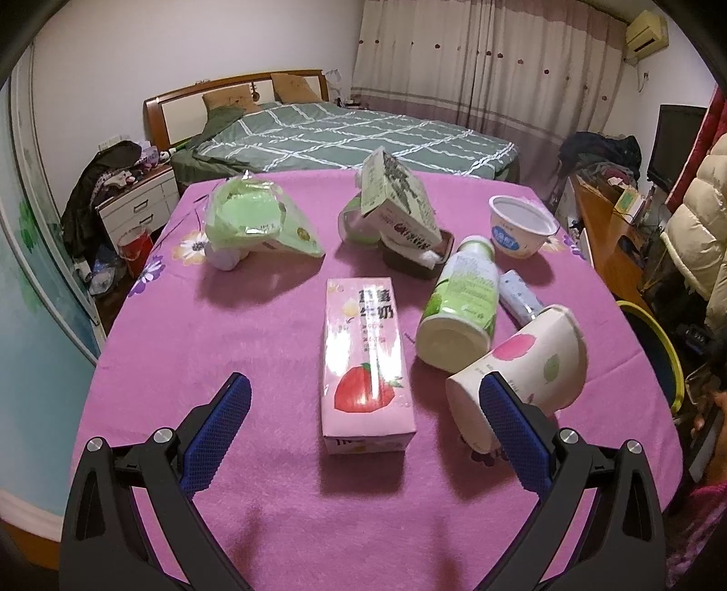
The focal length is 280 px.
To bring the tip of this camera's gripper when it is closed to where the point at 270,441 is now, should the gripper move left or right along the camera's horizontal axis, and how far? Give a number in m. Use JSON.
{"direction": "left", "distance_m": 0.058}

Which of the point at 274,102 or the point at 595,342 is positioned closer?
the point at 595,342

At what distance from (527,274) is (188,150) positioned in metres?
2.01

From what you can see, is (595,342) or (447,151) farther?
(447,151)

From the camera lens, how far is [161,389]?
0.571ft

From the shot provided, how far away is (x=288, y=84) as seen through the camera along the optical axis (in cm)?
197.5

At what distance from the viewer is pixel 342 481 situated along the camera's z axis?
0.14m

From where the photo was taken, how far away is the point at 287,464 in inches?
5.89

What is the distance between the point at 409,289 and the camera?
0.26 m

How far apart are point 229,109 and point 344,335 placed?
222.5 centimetres

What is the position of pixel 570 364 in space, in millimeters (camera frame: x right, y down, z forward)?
(130, 40, 133)

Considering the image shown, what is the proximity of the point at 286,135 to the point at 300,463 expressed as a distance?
68.74 inches

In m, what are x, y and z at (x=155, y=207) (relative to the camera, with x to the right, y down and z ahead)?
(-1.355, -0.611, 1.408)

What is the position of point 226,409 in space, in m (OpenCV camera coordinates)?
(-0.048, 0.040, 0.088)

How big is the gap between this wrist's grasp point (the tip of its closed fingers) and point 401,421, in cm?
3.6

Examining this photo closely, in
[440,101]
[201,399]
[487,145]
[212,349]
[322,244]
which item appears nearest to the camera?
[201,399]

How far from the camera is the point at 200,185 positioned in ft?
1.32

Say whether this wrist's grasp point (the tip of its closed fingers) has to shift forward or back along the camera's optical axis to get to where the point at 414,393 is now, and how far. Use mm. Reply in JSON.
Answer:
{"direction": "forward", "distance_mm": 58}

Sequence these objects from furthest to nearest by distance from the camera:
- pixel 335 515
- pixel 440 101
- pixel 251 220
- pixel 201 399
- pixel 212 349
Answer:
pixel 440 101, pixel 251 220, pixel 212 349, pixel 201 399, pixel 335 515

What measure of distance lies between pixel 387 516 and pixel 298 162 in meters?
1.16

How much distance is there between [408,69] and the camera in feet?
7.67

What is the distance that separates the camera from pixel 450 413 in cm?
17.8

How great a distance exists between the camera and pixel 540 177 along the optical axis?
2250 millimetres

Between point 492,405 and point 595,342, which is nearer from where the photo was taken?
point 492,405

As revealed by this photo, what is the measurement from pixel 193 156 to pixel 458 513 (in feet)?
6.35

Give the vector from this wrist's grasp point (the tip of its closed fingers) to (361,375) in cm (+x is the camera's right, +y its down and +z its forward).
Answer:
(0.1, 0.8, 2.4)
